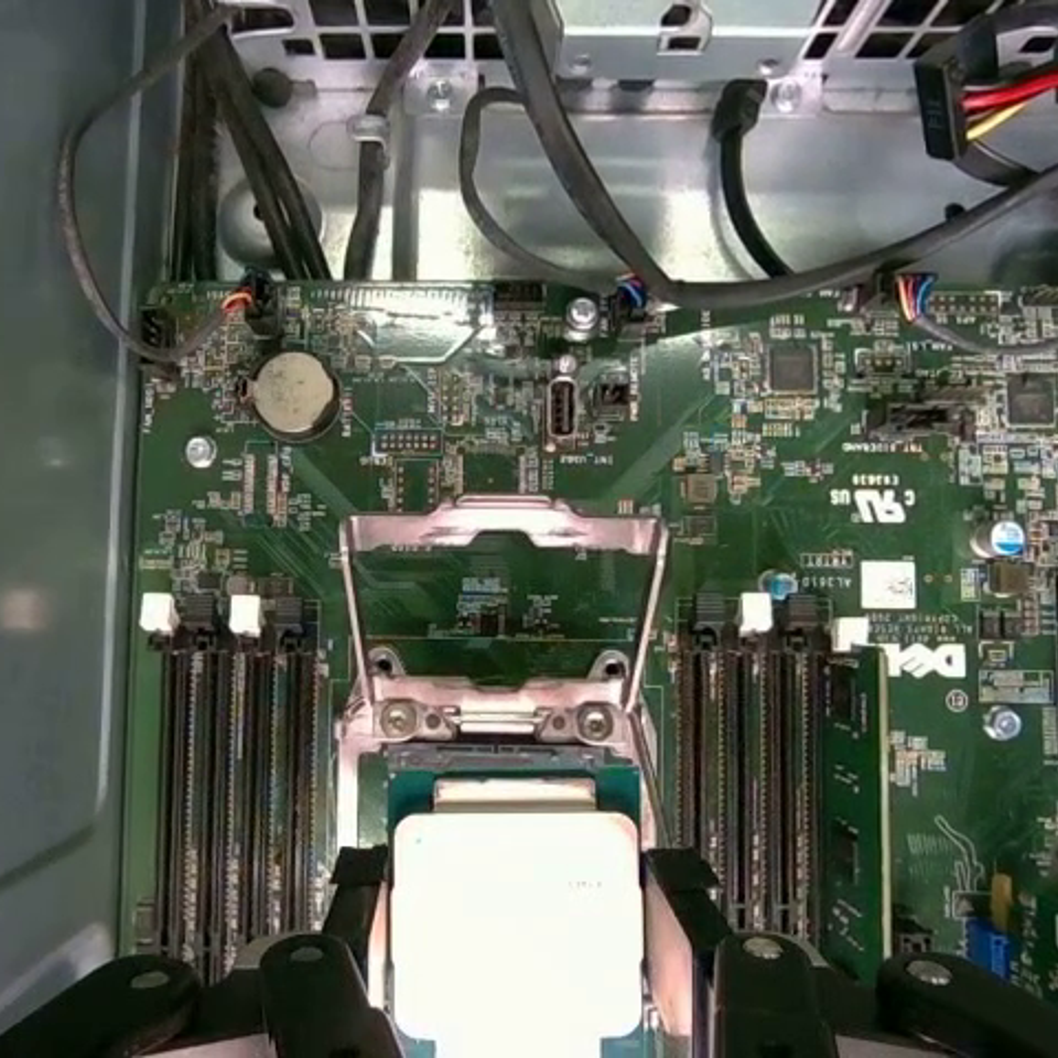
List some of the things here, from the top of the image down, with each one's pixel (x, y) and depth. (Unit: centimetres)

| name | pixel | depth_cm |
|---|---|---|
| black cable | [737, 111] | 22.3 |
| black cable | [373, 157] | 23.6 |
| black cable | [278, 197] | 23.3 |
| black RAM slot | [296, 660] | 20.9 |
| black RAM slot | [737, 664] | 20.6 |
| black RAM slot | [254, 686] | 21.0 |
| metal CPU socket bracket | [386, 706] | 20.5 |
| black RAM slot | [757, 757] | 20.5 |
| black RAM slot | [214, 880] | 20.7 |

